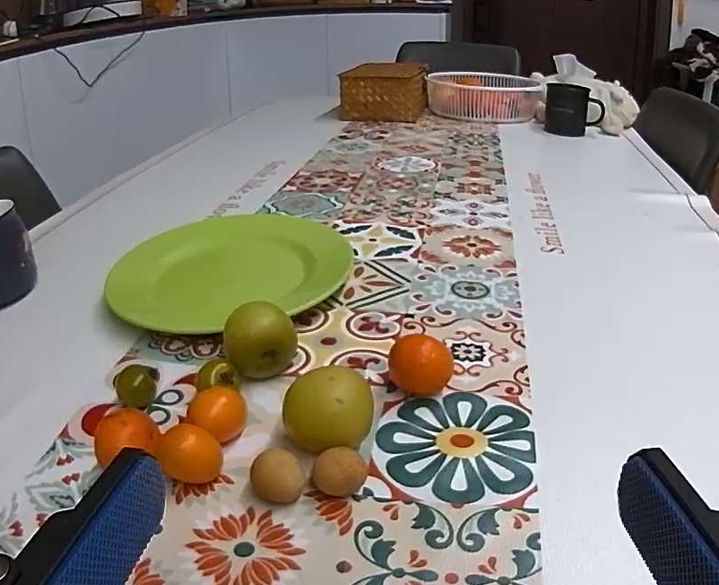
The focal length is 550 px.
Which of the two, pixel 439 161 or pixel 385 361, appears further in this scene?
pixel 439 161

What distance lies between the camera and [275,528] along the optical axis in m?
0.253

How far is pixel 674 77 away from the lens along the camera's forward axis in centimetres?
193.7

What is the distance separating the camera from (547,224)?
58.0 centimetres

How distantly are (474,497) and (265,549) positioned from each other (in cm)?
10.8

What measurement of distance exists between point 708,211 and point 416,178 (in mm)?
399

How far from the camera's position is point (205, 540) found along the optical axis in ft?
0.804

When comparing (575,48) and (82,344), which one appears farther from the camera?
(575,48)

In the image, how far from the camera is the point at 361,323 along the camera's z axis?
0.415 metres

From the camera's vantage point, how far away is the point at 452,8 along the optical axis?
81.23 inches

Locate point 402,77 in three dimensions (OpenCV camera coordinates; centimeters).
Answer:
(8.0, -41.3, 100.7)

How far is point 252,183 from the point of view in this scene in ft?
2.384

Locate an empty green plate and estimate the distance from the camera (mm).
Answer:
(230,270), 489 mm

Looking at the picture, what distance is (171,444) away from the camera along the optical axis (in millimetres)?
268

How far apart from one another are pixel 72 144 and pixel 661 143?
54.14 inches

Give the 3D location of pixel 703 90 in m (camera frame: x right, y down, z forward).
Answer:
(1.335, -0.794, 1.755)

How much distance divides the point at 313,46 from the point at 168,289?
6.004ft

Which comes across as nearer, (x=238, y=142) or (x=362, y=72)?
(x=238, y=142)
